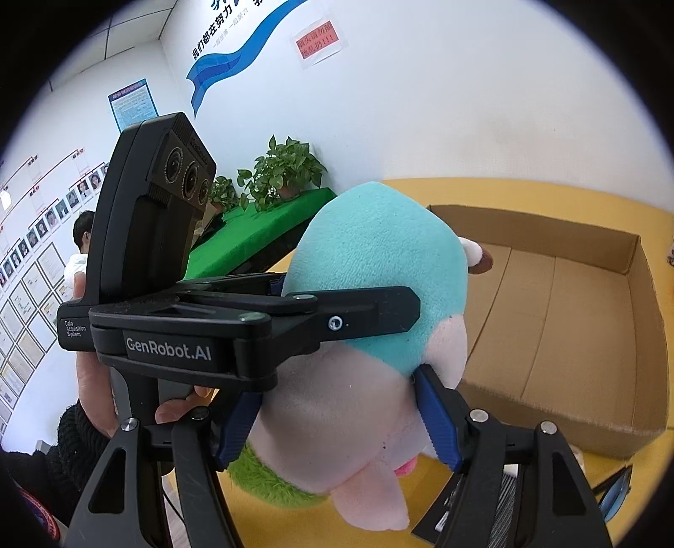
what is distance of the spot at x=283, y=503 to the camera
A) 0.093m B) 0.045m
Answer:
A
What's the camera depth reading for the spot at x=349, y=174?
A) 1.185m B) 4.452m C) 8.629m D) 2.297m
Answer:
A
how far away is the spot at x=248, y=503 from the camera in this shot
A) 0.369m B) 0.221m C) 0.133m D) 0.615m
Answer:
B
In the actual world, the spot at x=349, y=174 is how far from the spot at x=426, y=390?
A) 0.696m B) 1.253m
Answer:
B
Give me the direct distance from the spot at x=370, y=334 to the spot at x=283, y=503.
A) 0.096m B) 0.015m C) 0.052m D) 0.028m
Answer:
A
I want to know how far the spot at x=259, y=455 is from the spot at x=308, y=187.
A) 1.404m B) 0.914m
Answer:
A
distance from camera to the spot at x=308, y=187?
A) 0.952m B) 1.340m
Answer:
B
How much distance separates the camera from the spot at x=426, y=390?
A) 0.045m B) 0.093m C) 0.022m D) 0.193m
Answer:
B
